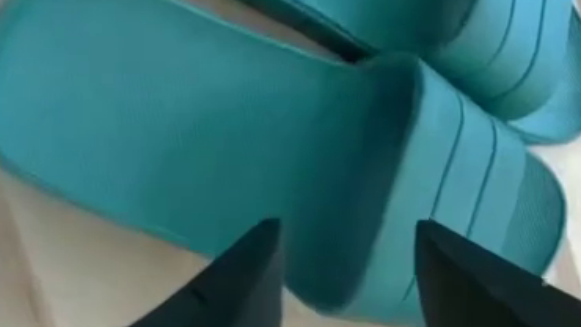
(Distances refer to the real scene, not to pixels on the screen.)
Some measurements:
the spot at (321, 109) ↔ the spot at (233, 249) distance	12 cm
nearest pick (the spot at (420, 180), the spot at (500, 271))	the spot at (500, 271)
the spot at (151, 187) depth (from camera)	18 cm
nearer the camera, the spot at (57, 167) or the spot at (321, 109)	the spot at (57, 167)
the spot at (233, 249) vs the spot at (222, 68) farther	the spot at (222, 68)
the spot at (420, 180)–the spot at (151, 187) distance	9 cm
